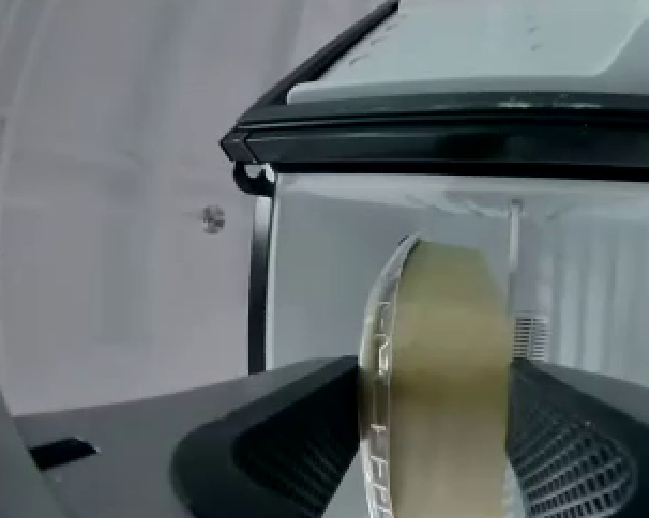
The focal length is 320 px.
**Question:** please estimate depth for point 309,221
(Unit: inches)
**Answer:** 11.9 in

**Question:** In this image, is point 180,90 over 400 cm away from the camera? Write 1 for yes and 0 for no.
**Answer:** 0

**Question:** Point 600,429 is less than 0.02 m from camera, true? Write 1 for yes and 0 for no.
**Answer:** 0

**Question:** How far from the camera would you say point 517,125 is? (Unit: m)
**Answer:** 0.143 m

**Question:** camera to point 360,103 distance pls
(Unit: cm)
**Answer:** 19.3 cm

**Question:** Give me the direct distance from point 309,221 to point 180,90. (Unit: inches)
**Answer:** 105.0 in

